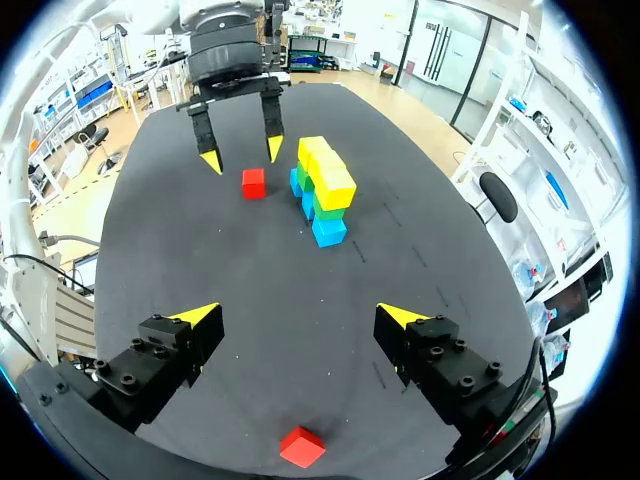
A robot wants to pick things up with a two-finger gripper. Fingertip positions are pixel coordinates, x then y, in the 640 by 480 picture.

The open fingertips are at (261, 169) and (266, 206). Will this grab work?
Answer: Yes

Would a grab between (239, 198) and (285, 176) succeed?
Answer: No

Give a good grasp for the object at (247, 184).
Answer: [[237, 188], [272, 186]]

